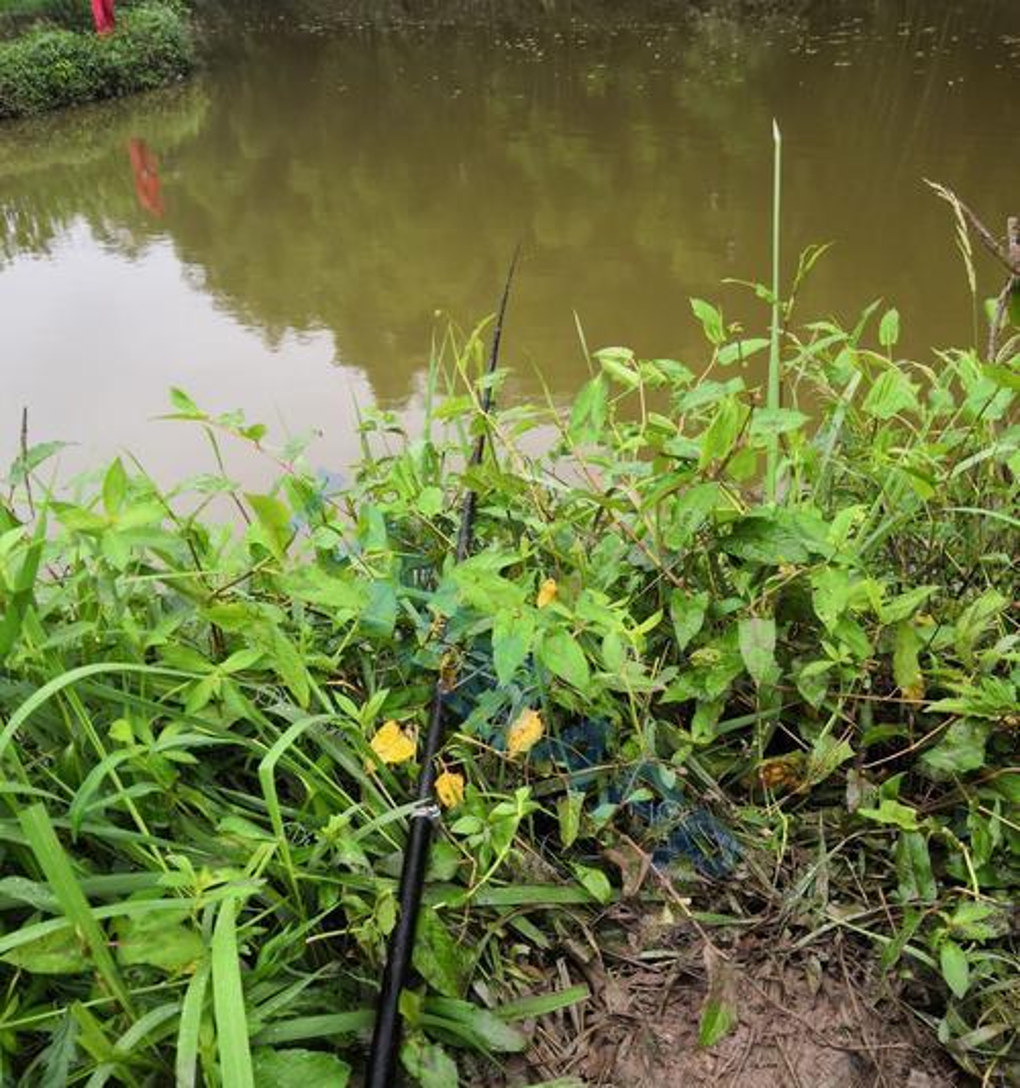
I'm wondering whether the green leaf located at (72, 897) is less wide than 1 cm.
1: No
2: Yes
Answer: 1
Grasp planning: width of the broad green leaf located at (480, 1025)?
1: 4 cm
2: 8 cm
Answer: 1
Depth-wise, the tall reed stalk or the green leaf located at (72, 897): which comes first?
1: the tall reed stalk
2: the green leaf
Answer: 2
